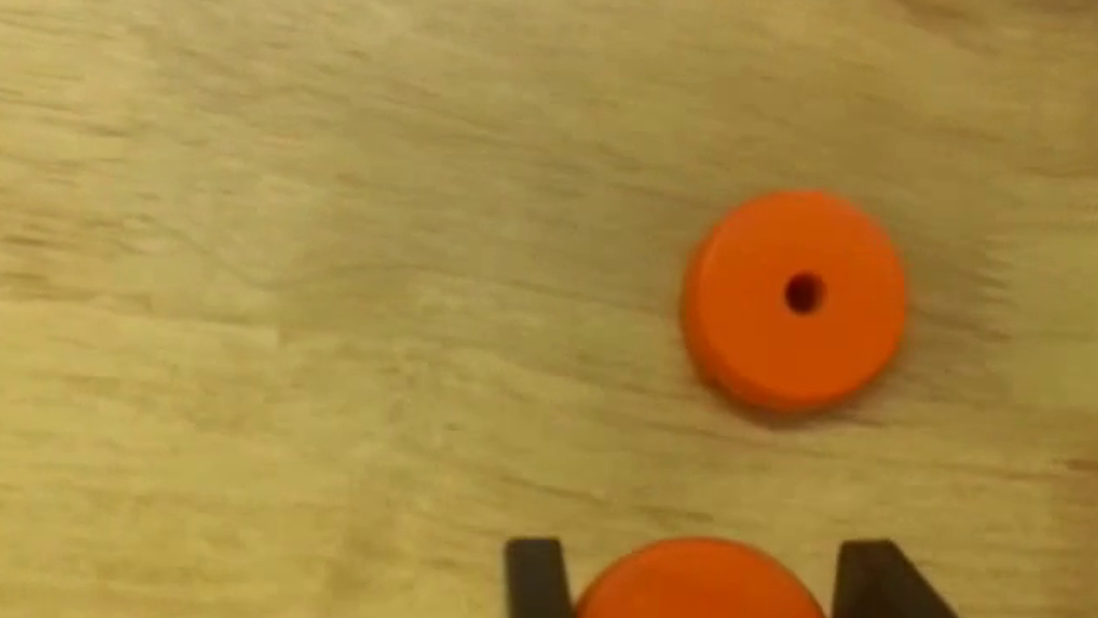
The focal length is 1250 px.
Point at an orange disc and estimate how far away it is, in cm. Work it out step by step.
Pixel: (797, 281)
Edges: (681, 301), (906, 301)
Span in pixels = 906 − 681 = 225 px
Actual span ≈ 3.7 cm
Distance = focal length × actual span / span in pixels = 1250 × 3.7 / 225 = 20.6 cm
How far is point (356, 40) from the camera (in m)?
0.211
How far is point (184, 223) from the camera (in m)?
0.207
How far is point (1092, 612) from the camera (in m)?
0.215
